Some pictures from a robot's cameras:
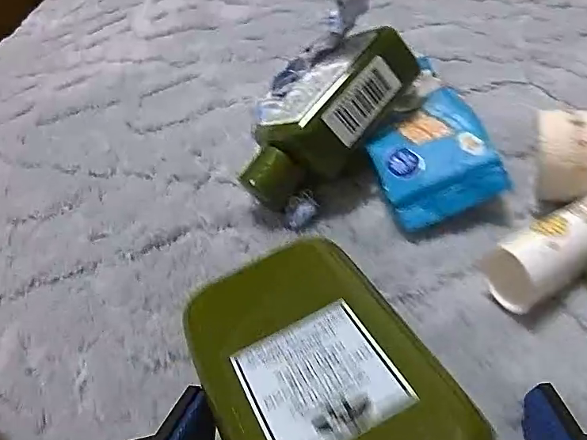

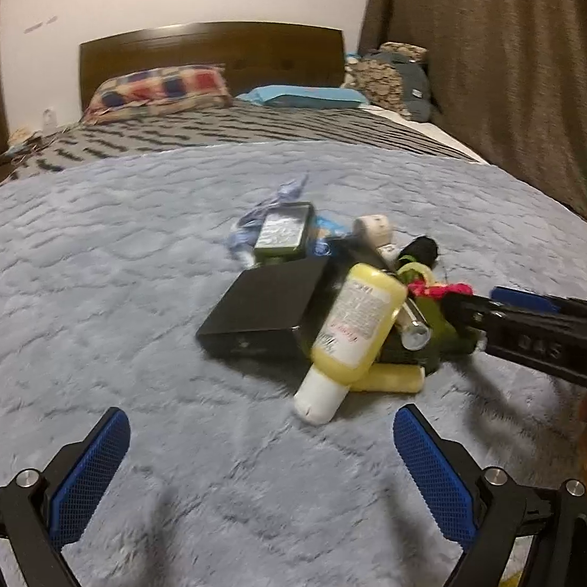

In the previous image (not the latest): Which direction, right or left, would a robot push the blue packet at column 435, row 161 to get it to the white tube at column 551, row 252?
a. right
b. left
a
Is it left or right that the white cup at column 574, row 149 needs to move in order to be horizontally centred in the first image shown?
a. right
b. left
b
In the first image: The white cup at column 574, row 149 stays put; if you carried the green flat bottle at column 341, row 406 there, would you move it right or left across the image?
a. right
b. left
a
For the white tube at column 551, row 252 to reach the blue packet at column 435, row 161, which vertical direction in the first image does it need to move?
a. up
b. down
a
